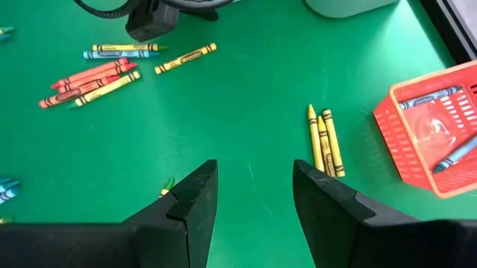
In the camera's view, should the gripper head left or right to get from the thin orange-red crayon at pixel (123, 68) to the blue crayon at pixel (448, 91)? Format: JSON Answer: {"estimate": "right"}
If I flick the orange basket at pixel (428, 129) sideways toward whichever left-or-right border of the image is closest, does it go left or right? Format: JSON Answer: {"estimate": "right"}
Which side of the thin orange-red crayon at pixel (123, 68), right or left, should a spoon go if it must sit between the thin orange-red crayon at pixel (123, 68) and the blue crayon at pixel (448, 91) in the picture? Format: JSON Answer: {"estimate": "right"}
